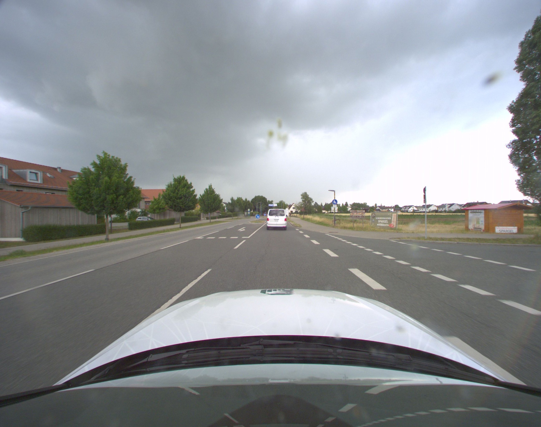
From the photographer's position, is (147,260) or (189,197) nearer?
(147,260)

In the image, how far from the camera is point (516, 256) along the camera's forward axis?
743 cm

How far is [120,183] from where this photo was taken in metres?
15.3

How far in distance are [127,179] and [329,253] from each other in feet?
54.6

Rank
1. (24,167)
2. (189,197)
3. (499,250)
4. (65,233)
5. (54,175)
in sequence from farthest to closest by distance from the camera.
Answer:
(54,175), (24,167), (189,197), (65,233), (499,250)

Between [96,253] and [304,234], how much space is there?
11.3 m

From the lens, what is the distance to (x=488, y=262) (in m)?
6.43

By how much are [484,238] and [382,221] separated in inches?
375

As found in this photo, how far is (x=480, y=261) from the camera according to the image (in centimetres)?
646

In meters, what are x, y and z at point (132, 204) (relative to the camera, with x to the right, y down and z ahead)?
(-11.25, -0.61, 16.08)

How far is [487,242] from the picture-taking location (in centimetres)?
1081

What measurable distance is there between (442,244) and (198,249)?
12348 millimetres

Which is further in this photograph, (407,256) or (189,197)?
(189,197)

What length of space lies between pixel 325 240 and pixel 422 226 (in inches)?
900

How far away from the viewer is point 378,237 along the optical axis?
13.3 m

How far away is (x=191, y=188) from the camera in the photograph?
2830cm

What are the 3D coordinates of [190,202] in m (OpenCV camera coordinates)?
(-11.11, -1.29, 26.87)

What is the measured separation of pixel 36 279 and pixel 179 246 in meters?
4.84

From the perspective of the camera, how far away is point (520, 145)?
1183 centimetres

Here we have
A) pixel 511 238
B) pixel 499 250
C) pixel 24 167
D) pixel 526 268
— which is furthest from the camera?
pixel 24 167

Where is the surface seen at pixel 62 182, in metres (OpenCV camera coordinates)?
(-35.56, -5.01, 33.96)

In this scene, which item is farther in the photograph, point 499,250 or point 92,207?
point 92,207

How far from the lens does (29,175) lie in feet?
93.9
